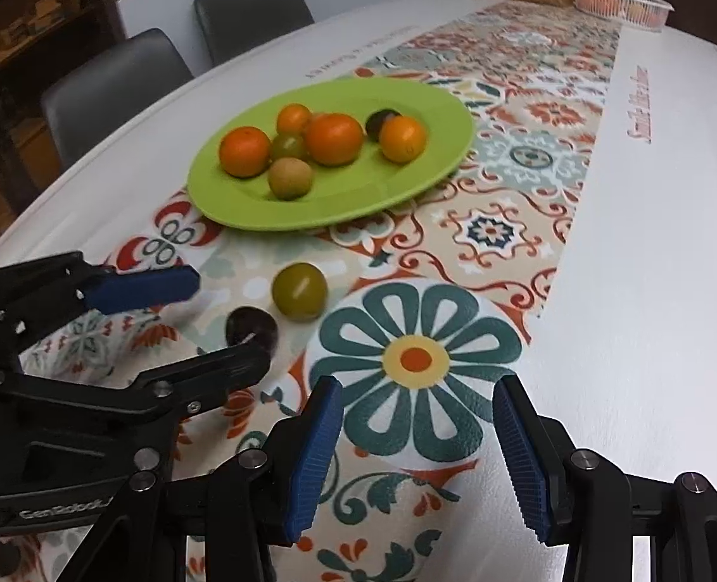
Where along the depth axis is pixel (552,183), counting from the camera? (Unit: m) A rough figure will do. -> That's 0.23m.
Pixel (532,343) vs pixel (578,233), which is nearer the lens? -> Closer: pixel (532,343)
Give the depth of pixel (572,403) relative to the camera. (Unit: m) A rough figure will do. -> About 0.14m.
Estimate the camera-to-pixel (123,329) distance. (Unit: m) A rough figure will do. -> 0.21m or so.
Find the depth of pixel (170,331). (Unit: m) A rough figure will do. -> Close to 0.20m.
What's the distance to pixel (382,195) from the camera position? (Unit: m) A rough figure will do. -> Looks like 0.21m.
